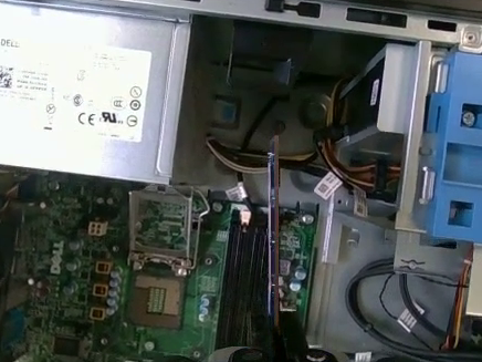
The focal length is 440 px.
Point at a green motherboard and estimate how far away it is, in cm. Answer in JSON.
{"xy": [122, 267], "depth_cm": 34.8}
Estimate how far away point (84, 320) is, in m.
0.350
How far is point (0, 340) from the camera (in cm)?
29.8
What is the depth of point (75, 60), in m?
0.204
